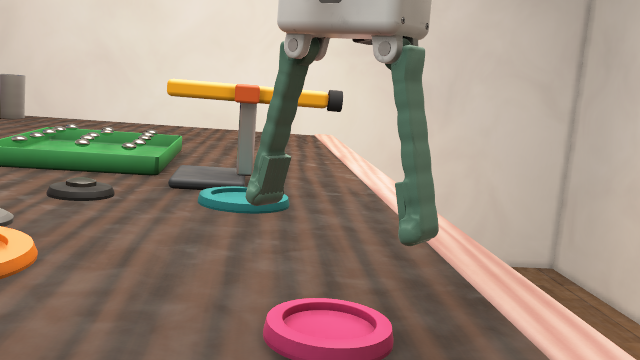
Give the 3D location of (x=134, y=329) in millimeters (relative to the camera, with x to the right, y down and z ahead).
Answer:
(-133, 107, 434)

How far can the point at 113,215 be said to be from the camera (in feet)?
2.483

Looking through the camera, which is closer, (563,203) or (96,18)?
(96,18)

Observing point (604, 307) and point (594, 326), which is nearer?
point (594, 326)

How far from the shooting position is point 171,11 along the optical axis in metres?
2.970

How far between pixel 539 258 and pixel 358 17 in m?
3.311

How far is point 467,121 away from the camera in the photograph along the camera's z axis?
323.0cm

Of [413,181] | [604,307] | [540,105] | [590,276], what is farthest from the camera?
[540,105]

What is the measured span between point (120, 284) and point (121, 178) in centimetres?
52.1

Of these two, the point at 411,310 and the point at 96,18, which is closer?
the point at 411,310

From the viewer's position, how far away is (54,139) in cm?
137.6

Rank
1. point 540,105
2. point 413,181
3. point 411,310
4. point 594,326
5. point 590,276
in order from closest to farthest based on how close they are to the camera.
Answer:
point 413,181 → point 411,310 → point 594,326 → point 590,276 → point 540,105

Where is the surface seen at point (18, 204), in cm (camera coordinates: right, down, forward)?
(-38.5, 3.1, 77.4)

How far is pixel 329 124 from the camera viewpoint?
10.337ft

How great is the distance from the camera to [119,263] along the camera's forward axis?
576 mm

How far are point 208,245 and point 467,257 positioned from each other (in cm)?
28.6

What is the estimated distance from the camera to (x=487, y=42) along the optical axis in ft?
10.400

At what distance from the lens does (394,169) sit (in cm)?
323.0

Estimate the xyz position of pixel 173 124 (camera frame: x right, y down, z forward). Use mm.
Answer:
(-740, -280, 3063)

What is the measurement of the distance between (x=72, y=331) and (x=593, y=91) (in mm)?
3180

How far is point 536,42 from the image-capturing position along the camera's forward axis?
319.9 centimetres

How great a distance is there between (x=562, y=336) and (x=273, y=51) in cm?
273.1

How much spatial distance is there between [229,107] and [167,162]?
1950 mm
